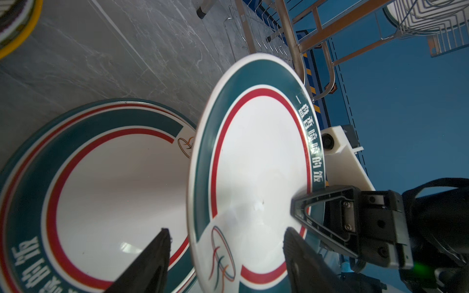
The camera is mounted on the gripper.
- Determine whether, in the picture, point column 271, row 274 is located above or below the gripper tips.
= Below
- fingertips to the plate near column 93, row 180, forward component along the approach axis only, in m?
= 0.054
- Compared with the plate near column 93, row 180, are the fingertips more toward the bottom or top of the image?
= Bottom
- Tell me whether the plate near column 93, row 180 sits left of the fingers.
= Yep
